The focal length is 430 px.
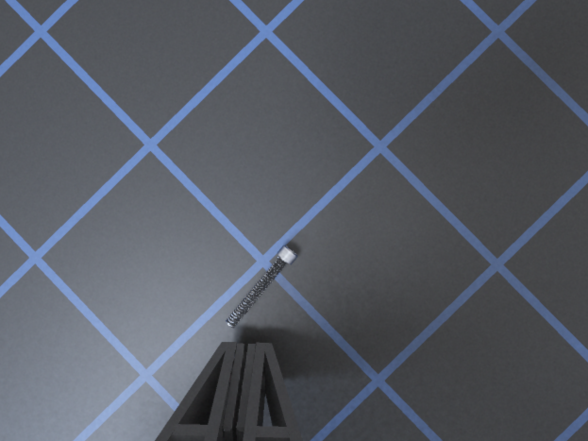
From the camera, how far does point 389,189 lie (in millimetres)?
108

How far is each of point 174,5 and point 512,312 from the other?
0.116 m

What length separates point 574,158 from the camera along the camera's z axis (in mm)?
106

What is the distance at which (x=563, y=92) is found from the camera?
0.350 ft

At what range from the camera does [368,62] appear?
10.8 centimetres

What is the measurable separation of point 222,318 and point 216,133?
0.047 m

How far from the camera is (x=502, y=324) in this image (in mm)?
106

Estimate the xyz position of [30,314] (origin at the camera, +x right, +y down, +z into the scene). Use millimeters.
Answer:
(-68, 24, 110)

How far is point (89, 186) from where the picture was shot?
11.0cm

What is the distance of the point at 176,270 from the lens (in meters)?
0.109

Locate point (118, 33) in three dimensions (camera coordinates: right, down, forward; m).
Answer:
(-0.045, -0.048, 0.110)

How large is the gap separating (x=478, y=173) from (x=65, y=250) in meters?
0.107

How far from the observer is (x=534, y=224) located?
10.6 centimetres

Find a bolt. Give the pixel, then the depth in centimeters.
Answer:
(261, 284), 10.5 centimeters

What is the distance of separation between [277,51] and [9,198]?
0.079 metres
